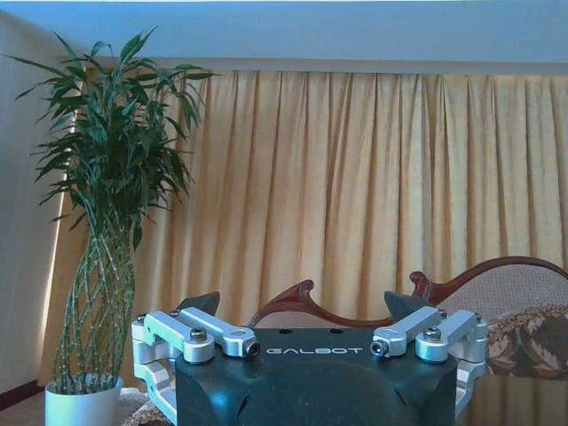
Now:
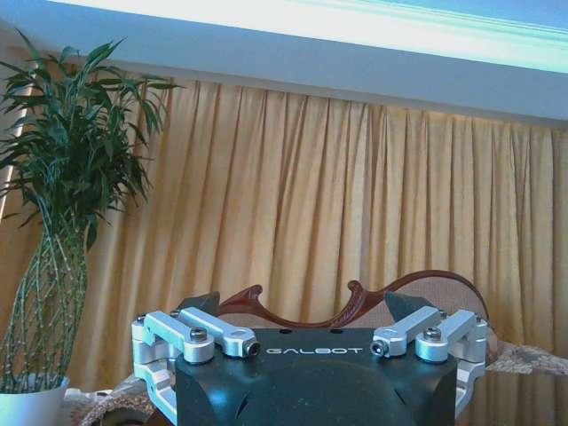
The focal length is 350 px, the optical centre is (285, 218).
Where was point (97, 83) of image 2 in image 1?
[133, 80]
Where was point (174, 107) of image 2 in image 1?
[213, 100]
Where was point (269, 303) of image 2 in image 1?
[322, 300]
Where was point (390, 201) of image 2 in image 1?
[454, 181]
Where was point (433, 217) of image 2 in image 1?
[507, 197]
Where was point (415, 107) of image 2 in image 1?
[477, 72]
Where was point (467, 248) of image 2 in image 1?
[552, 230]
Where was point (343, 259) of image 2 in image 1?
[403, 249]
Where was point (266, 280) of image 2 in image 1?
[318, 275]
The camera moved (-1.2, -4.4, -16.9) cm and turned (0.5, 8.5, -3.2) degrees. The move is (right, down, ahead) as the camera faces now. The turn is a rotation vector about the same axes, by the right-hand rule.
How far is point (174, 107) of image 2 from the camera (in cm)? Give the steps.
Match in image 1: (213, 100)
Lens distortion: small
Corrected for the turn = (213, 100) rotated by (-0.5, -8.5, 3.2) degrees = (164, 93)
Parallax in y = 93 - 107 = -14 px
Pixels from centre = 93 - 218 = -125 px
Depth = (focal length * move down - pixels from centre * move ahead) / parallax = (350 * (-4.4) - (-125) * (-16.9)) / (-14) = (-1540 - 2112.5) / (-14) = -3652.5 / (-14) = 260.9 cm
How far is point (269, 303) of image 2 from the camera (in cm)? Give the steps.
Match in image 1: (322, 300)
Lens distortion: small
Corrected for the turn = (322, 300) rotated by (-0.5, -8.5, 3.2) degrees = (265, 303)
Parallax in x = 265 - 269 = -4 px, too small to triangulate
Depth by eye ≈ 247.4 cm
